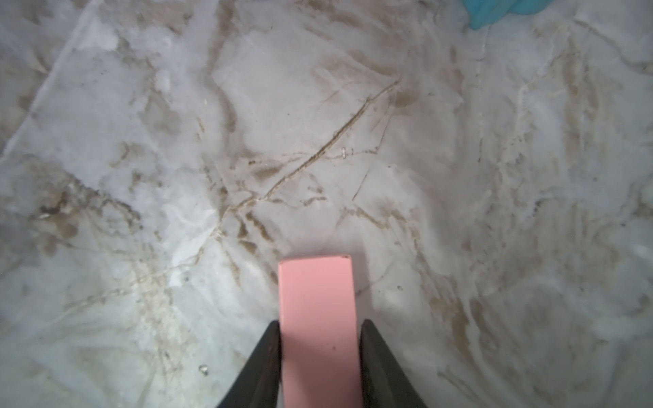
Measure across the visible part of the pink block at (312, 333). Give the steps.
True size ≈ 2.8 cm
Endpoints: (281, 336), (357, 331)
Size in pixels = sqrt((357 - 281)^2 + (336 - 331)^2) = 76 px
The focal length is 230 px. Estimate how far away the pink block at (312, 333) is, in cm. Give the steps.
Depth = focal length * true size / size in pixels = 230 * 2.8 / 76 = 8.5 cm
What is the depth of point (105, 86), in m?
0.110
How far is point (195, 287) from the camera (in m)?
0.099
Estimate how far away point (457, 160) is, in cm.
11.8
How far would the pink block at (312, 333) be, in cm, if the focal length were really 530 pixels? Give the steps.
Depth = focal length * true size / size in pixels = 530 * 2.8 / 76 = 19.5 cm
